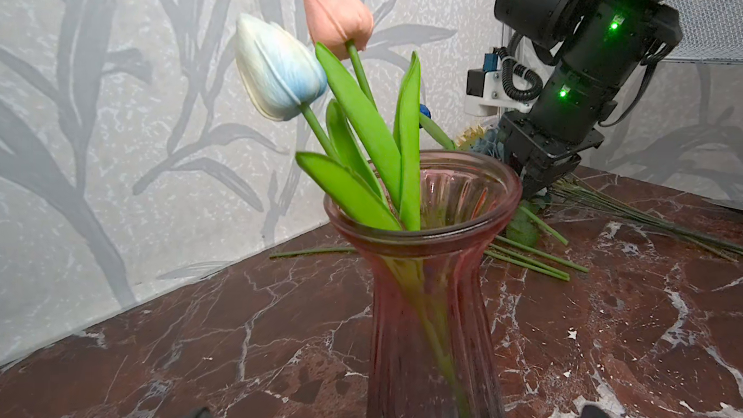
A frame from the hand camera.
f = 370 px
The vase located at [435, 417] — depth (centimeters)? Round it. Around 22 cm
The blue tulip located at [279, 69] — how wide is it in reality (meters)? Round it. Around 0.03 m
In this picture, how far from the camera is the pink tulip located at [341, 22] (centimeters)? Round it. Around 18 cm
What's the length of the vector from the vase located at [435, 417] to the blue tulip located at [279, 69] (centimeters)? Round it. Around 19 cm
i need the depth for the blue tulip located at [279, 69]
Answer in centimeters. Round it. Around 16 cm
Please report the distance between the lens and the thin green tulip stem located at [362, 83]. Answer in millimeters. Around 200 mm
